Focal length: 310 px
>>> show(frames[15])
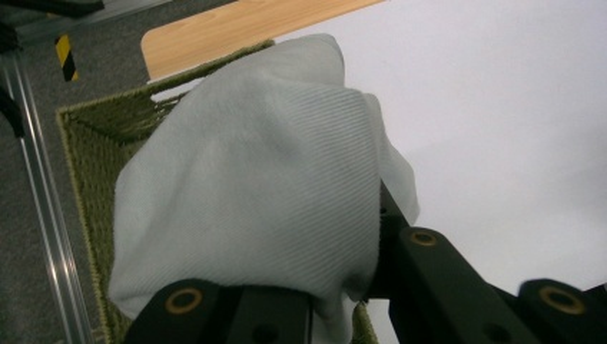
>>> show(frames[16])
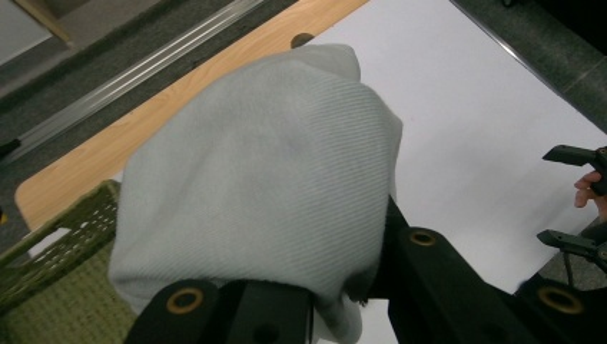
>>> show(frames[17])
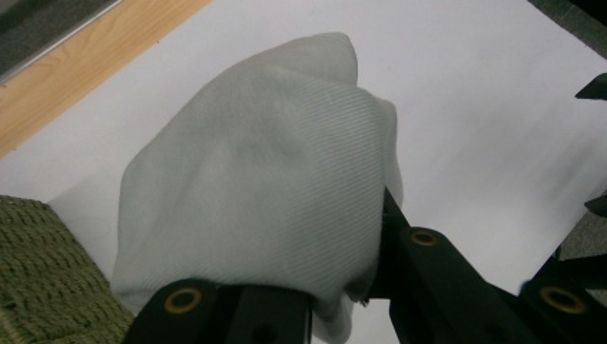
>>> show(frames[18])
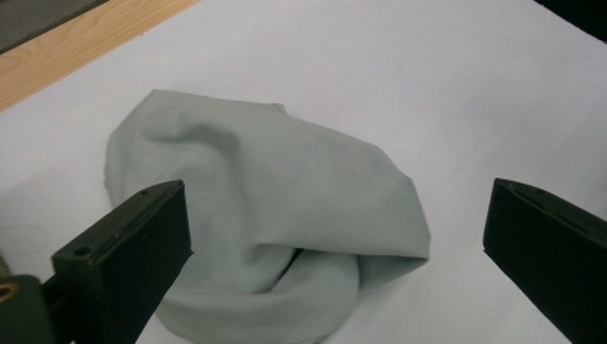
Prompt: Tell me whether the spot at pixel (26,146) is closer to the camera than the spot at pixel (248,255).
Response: no

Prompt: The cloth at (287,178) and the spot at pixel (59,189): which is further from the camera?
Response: the spot at pixel (59,189)

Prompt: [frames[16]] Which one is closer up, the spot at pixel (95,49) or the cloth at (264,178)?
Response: the cloth at (264,178)

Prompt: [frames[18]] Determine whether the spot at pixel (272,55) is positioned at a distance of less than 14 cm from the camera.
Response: no

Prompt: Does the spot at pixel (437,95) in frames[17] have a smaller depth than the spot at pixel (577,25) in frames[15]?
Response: yes

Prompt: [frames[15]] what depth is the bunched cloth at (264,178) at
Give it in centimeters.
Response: about 7.2 cm

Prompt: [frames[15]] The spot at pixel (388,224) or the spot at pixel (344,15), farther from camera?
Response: the spot at pixel (344,15)

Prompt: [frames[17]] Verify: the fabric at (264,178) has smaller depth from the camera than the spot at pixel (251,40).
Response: yes

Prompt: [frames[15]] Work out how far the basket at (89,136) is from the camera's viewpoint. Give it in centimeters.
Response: about 38.4 cm

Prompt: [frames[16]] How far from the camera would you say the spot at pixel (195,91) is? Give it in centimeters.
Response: about 53.7 cm

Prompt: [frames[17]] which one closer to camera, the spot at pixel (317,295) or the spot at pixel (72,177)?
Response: the spot at pixel (317,295)

